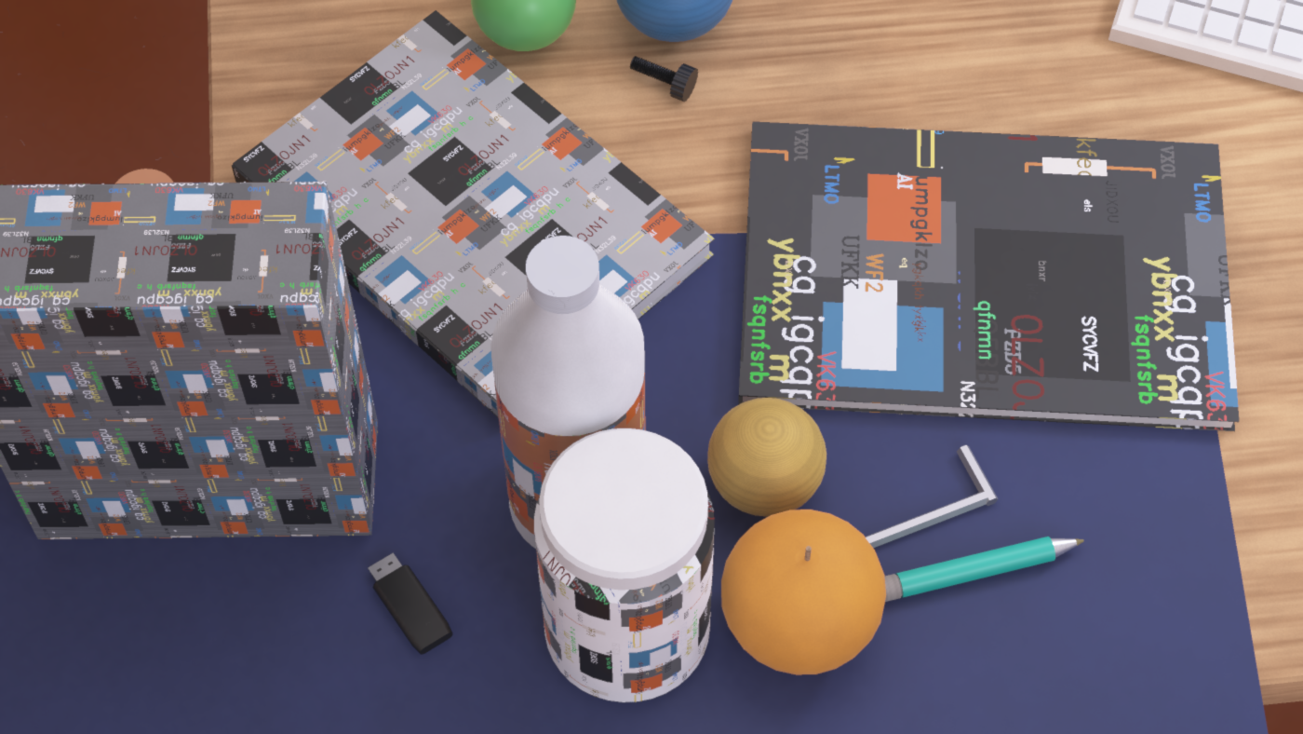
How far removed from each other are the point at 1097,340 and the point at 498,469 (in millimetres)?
306

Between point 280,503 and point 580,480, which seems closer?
point 580,480

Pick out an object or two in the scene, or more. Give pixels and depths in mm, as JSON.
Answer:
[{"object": "hex key", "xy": [946, 510], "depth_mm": 1126}, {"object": "bottle", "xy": [562, 368], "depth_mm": 982}]

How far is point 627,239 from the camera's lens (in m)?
1.194

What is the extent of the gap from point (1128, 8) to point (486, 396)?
418mm

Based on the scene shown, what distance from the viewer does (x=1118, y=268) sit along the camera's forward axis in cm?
119.1

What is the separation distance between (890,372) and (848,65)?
0.655 ft

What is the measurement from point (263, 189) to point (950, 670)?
1.272 ft

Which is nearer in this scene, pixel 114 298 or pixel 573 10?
pixel 114 298

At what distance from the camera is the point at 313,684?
1088 mm

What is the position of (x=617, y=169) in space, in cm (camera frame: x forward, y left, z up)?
(121.6, 1.8, 10.2)

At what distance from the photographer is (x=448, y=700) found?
108.4 centimetres

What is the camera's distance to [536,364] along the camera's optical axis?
0.985 m

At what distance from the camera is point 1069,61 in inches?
50.06

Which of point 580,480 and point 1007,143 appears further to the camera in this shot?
point 1007,143

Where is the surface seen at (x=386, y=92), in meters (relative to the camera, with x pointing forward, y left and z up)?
(1.242, 0.141, 0.146)

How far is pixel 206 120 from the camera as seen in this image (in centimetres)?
215.0

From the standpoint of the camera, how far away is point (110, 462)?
1.059m
